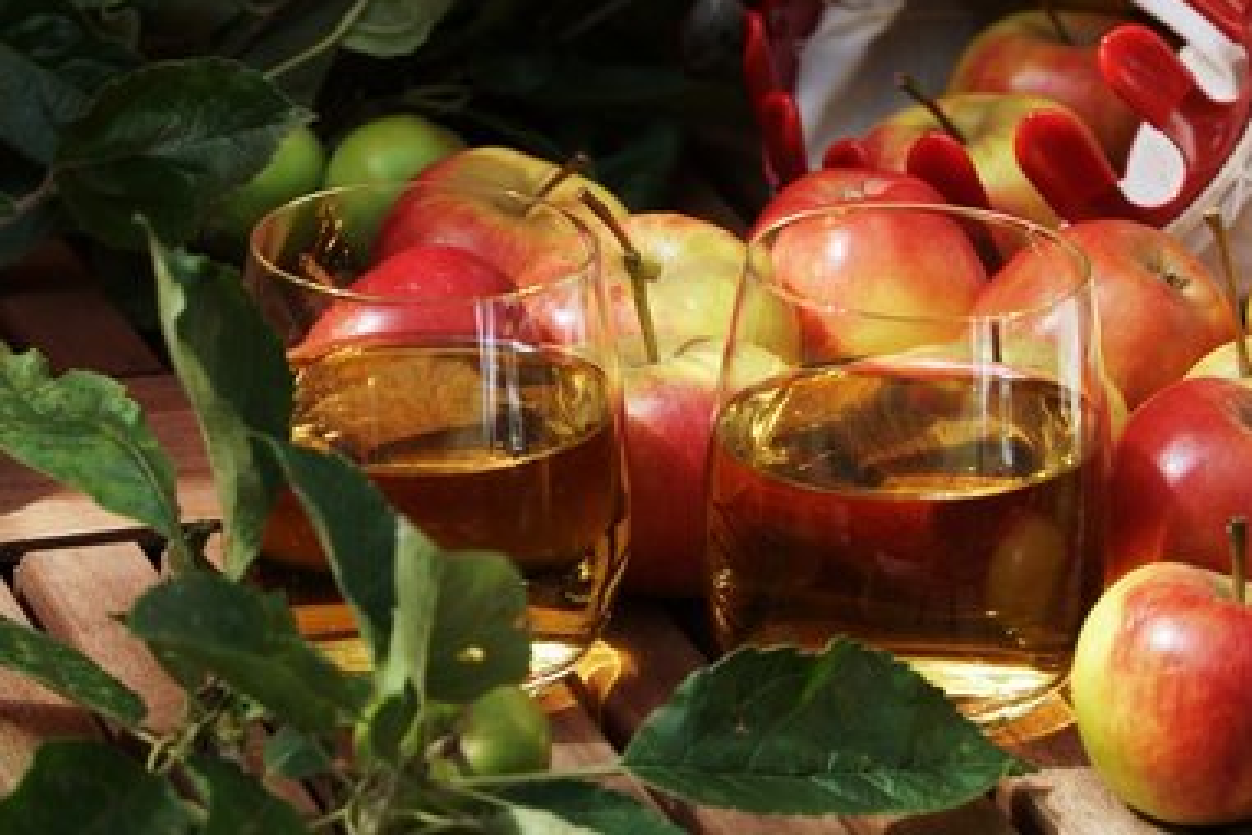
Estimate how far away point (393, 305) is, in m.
1.287
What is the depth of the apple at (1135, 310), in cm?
143.0
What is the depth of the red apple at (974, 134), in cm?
156.5
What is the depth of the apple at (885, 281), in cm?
136.6
